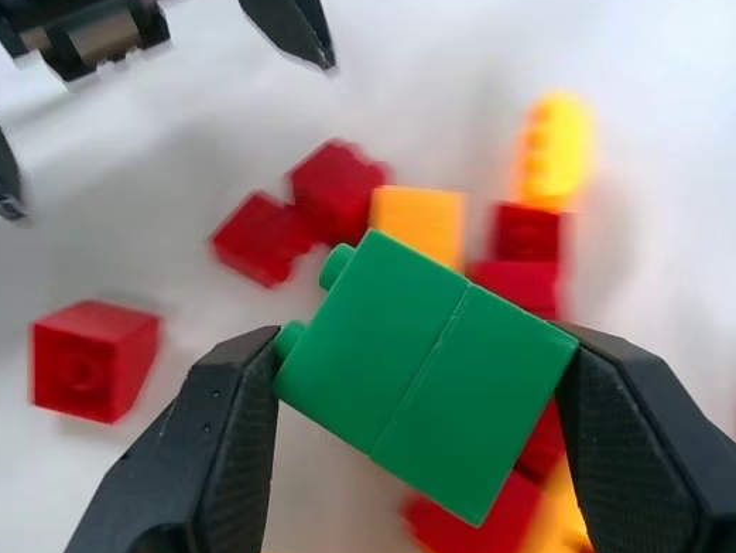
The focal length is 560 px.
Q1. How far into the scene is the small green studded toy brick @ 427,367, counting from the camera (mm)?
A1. about 88 mm

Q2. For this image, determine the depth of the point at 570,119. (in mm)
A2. about 203 mm

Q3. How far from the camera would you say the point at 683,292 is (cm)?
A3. about 18.9 cm

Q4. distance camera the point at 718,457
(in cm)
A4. about 6.0 cm

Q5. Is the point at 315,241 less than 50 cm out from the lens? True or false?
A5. true

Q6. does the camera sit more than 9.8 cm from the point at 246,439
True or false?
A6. false

